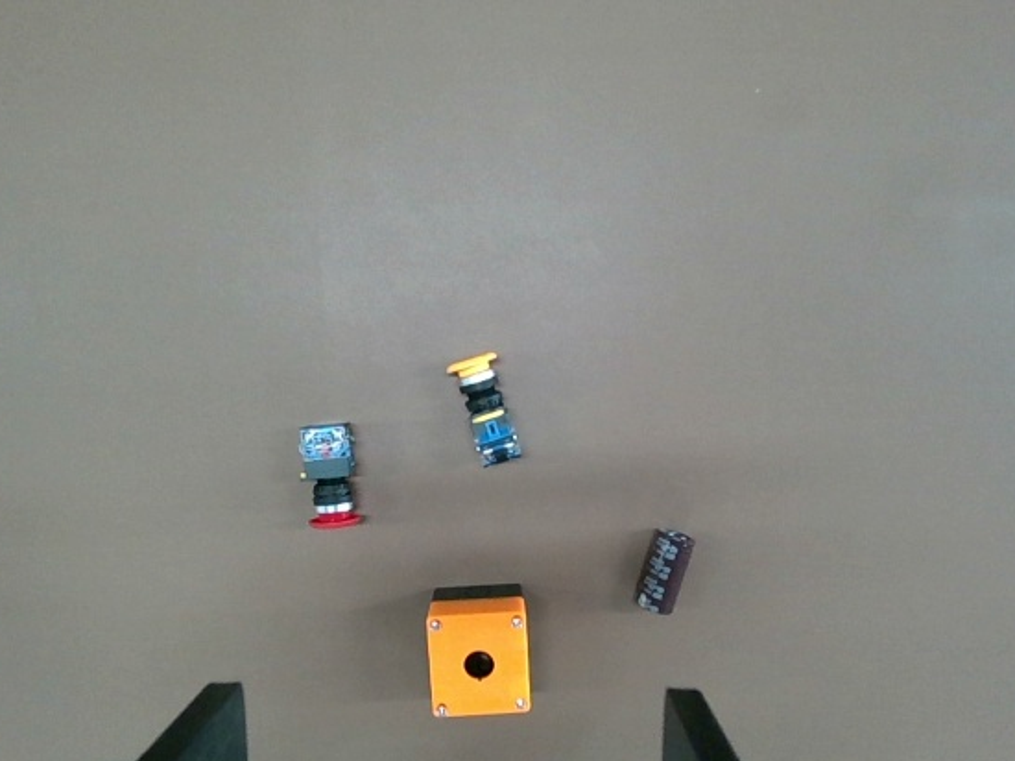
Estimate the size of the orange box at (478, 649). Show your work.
Physical size: about 9.4 cm
Endpoints: (475, 585), (481, 713)
Size in the image = sqrt((481 - 475)^2 + (713 - 585)^2) = 128 px
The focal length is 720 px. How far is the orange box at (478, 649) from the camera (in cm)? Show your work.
Depth = focal length * physical size / size in the image = 720 * 9.4 / 128 = 52.9 cm
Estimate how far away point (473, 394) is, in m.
0.53
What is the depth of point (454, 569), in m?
0.57
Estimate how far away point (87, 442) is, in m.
0.55
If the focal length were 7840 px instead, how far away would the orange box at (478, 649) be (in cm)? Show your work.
Depth = focal length * physical size / size in the image = 7840 * 9.4 / 128 = 575.8 cm
